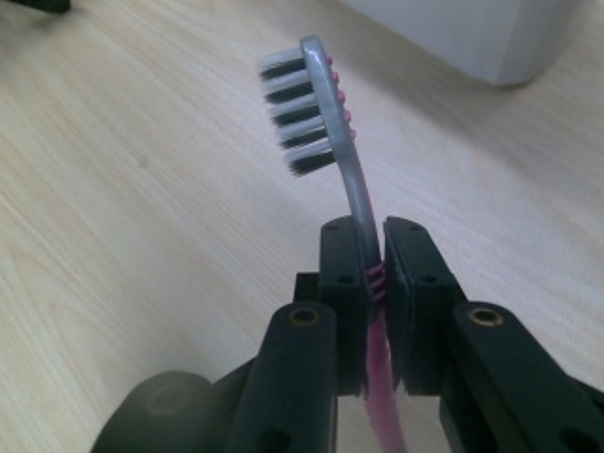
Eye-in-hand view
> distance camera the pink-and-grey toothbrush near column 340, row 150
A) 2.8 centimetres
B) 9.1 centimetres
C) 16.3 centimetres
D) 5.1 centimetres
B
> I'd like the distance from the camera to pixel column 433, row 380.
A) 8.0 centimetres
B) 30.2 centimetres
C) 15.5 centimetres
A
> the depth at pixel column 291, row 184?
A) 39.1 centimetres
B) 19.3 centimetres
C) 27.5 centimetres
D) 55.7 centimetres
B
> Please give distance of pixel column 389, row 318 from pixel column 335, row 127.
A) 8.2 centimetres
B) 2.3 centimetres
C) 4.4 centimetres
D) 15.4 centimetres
C
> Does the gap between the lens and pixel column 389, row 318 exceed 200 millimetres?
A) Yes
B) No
B
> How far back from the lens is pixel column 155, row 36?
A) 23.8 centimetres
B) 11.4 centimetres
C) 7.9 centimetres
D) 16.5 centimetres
A
